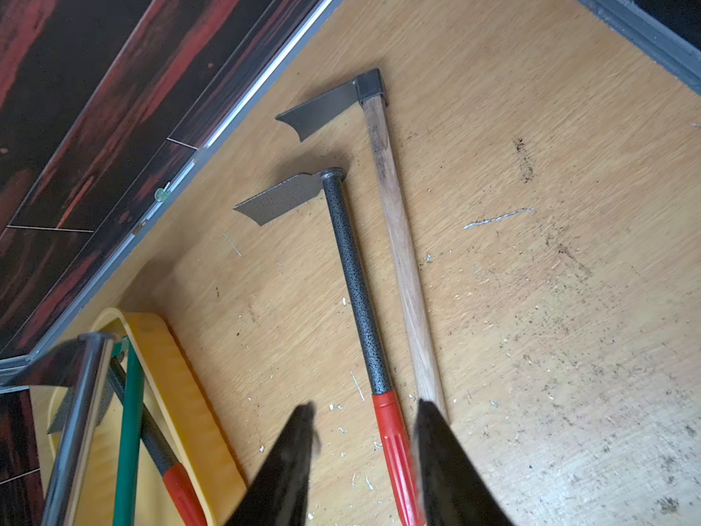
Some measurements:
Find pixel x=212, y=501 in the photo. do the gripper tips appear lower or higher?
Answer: In the photo, the gripper tips appear higher than pixel x=212, y=501.
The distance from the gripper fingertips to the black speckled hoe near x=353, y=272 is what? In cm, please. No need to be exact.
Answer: Around 25 centimeters, I'd say.
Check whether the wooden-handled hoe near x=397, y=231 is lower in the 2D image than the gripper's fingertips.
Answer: No.
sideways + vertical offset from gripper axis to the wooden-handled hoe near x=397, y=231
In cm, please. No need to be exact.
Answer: It's 4 centimeters to the right and 6 centimeters down in the gripper's frame.
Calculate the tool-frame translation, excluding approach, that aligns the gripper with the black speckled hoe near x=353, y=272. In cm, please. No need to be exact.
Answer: To line the gripper up with the black speckled hoe near x=353, y=272 in its own frame, it should move 1 centimeter to the left and 10 centimeters down.
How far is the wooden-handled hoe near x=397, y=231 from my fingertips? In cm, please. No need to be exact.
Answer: My estimate: 25 centimeters.
